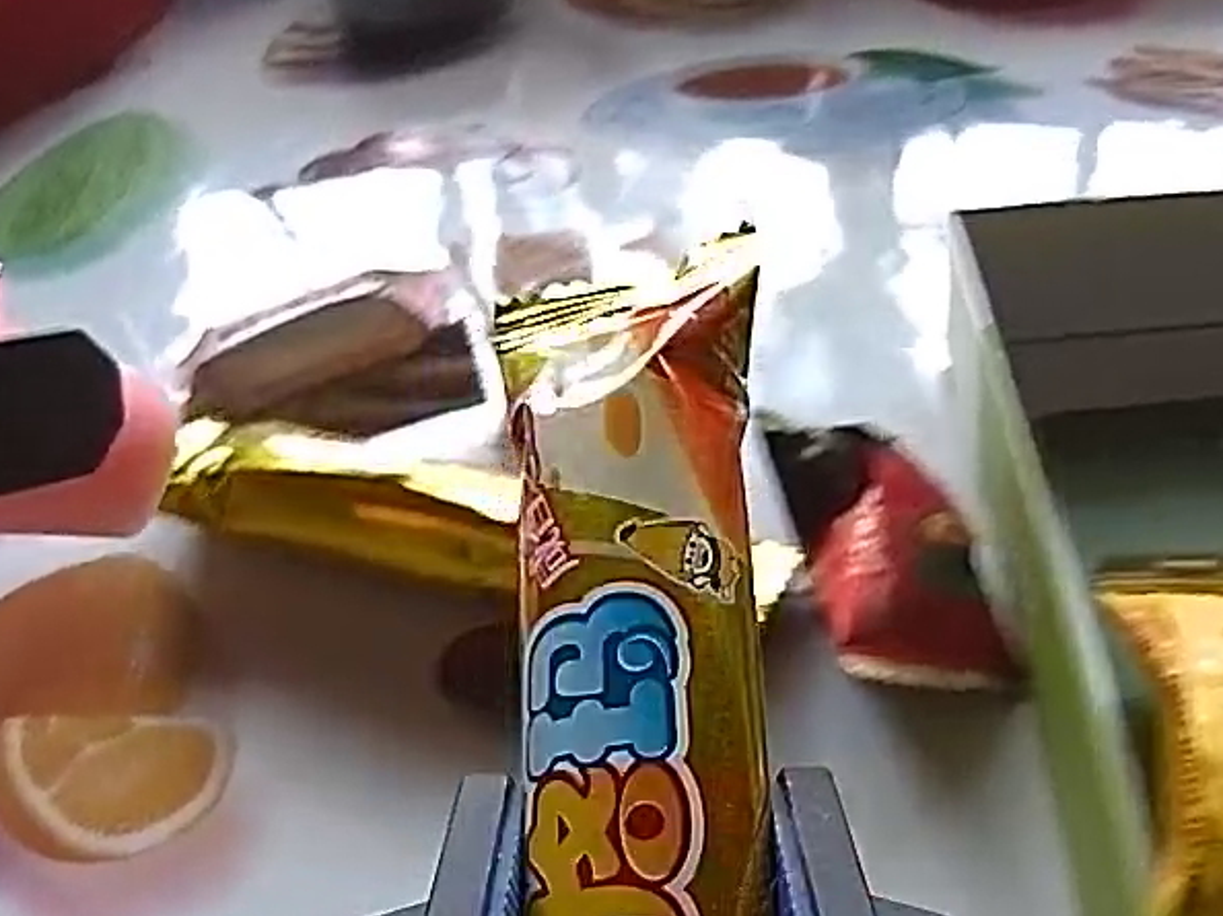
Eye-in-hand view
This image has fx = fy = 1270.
Prompt: Which would a vertical shutter slit moving right-to-left across the frame expose first, the long gold snack bar or the gold packet at pixel column 330, row 499?
Response: the long gold snack bar

Prompt: If the long gold snack bar and the dark red packet at pixel column 892, row 571 exchange spots in this image, where does the long gold snack bar sit relative to the dark red packet at pixel column 892, row 571, right or left?
Response: right

Prompt: Rotate this picture by 180°. Which side is the dark red packet at pixel column 892, row 571 on relative to the gold packet at pixel column 330, row 499, left or right?
Response: left

Prompt: Sorting items by how far they are from the camera, farthest first, does the dark red packet at pixel column 892, row 571 come after the long gold snack bar?
Response: no

